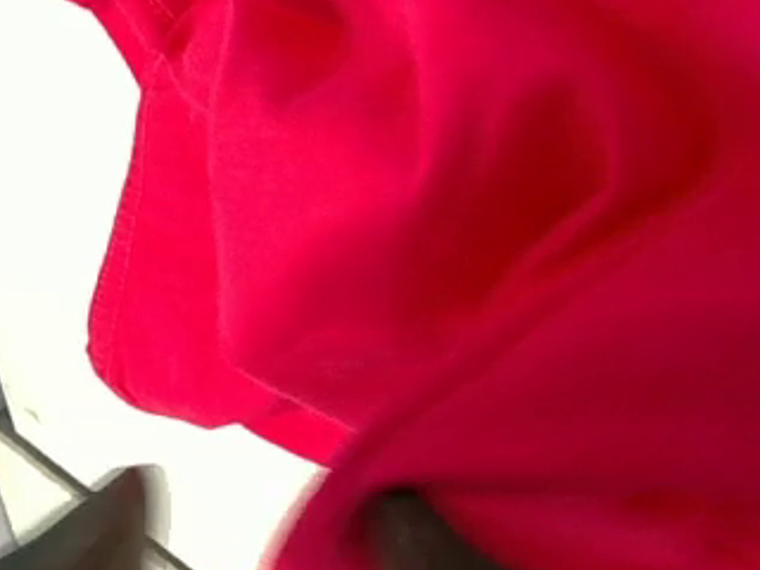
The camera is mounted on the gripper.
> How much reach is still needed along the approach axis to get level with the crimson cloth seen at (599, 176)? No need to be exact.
3 cm along the approach axis.
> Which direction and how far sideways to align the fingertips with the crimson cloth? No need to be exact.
Roughly 5 cm to the right.
